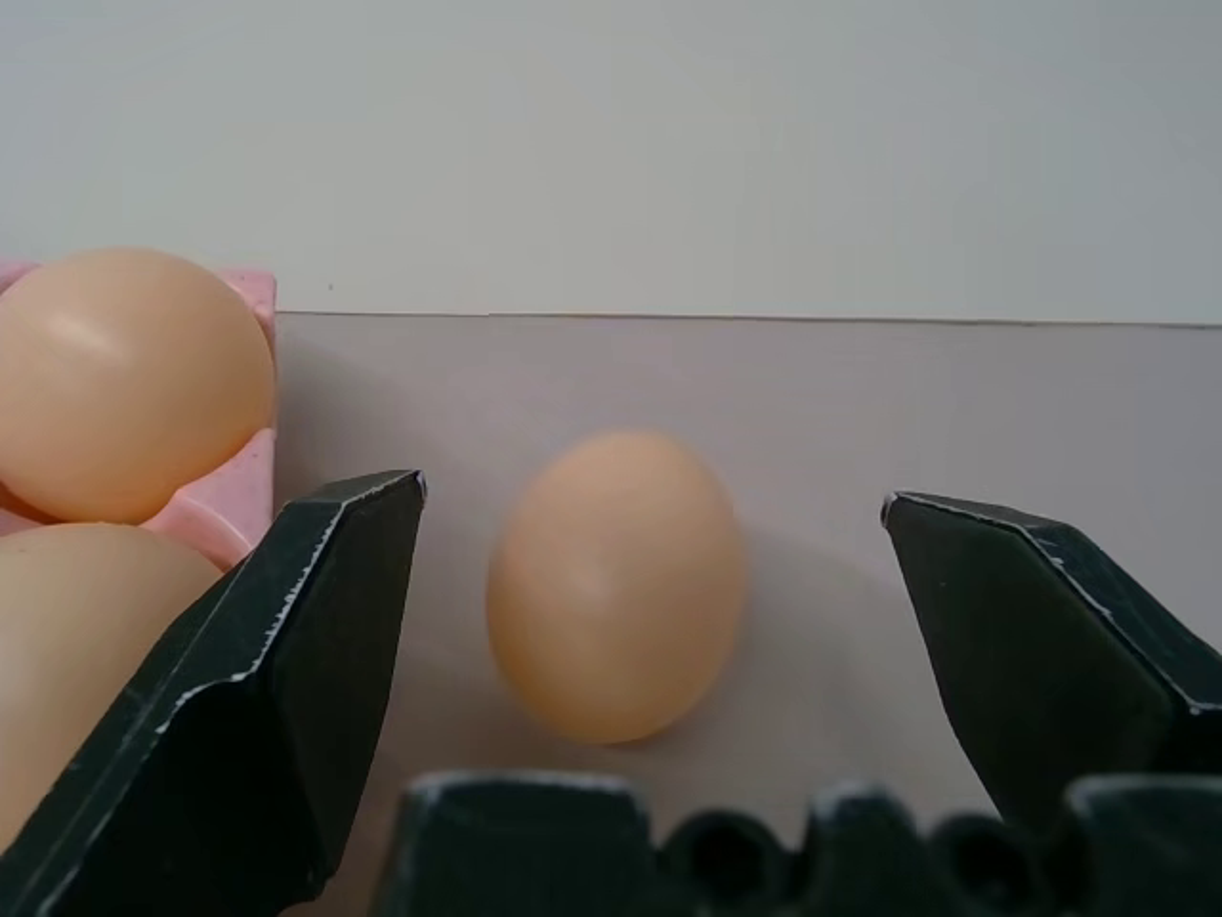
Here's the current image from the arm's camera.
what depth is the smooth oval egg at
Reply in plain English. The distance between the camera and the smooth oval egg comes out to 9.8 centimeters.
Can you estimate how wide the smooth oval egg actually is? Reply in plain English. From the image, the width of the smooth oval egg is estimated at 3.9 centimeters.
